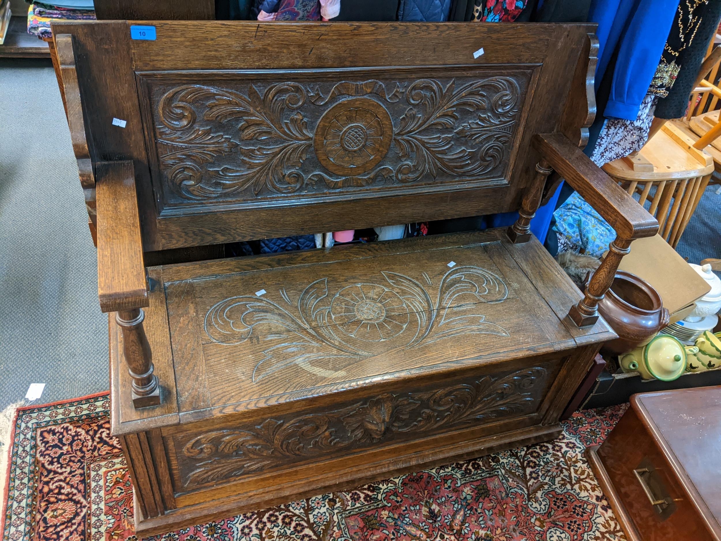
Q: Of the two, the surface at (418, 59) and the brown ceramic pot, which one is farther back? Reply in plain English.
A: Of the two, the surface at (418, 59) and the brown ceramic pot, the farther is the brown ceramic pot.
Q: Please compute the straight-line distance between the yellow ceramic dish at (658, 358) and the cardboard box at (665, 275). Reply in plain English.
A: A string stretched from the yellow ceramic dish at (658, 358) to the cardboard box at (665, 275) would measure 0.25 m.
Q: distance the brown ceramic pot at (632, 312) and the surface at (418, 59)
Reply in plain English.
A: The direct distance between the brown ceramic pot at (632, 312) and the surface at (418, 59) works out to 0.71 m.
